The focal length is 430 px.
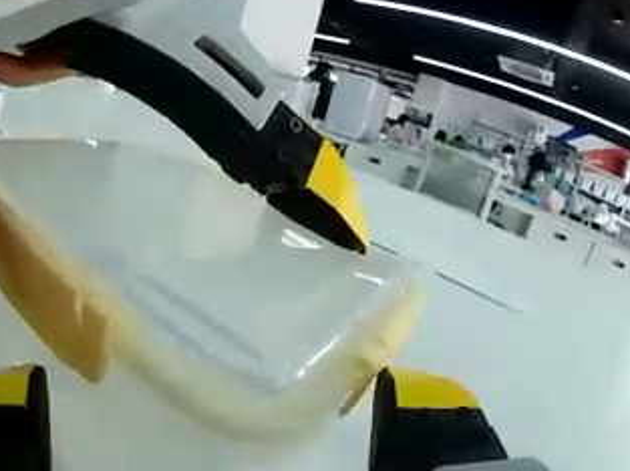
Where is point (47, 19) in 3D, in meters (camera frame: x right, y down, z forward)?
(-0.056, -0.047, 0.069)

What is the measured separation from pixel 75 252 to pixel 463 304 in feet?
1.285

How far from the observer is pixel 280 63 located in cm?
328.4

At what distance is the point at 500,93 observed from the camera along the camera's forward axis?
5567mm

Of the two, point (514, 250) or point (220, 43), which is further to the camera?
point (514, 250)

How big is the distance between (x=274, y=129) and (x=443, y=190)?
2.277 meters

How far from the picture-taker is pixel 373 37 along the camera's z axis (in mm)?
5366

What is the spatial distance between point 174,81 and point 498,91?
641.7 cm

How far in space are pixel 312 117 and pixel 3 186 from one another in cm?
293.4

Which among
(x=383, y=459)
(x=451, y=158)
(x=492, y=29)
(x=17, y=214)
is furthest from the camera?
(x=492, y=29)

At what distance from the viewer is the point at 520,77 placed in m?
5.428

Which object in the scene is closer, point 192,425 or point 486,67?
point 192,425

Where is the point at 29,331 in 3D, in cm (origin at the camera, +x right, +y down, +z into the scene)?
(-13.4, 5.1, 16.8)

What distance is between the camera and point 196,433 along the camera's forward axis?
0.159 m

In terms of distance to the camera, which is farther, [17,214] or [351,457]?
[351,457]

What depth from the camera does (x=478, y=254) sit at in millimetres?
649

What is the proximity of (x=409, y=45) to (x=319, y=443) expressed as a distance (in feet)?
19.922

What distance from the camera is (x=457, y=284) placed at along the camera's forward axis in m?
0.474

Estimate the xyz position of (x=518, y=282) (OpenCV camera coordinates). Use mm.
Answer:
(299, 74, 568)

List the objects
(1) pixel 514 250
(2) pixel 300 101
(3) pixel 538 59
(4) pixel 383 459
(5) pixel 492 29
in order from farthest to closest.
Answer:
(3) pixel 538 59 > (5) pixel 492 29 > (2) pixel 300 101 > (1) pixel 514 250 > (4) pixel 383 459

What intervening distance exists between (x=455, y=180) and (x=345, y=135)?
775 millimetres

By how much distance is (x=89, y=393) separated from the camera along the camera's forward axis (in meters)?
0.153

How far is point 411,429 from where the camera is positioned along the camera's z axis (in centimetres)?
8.7
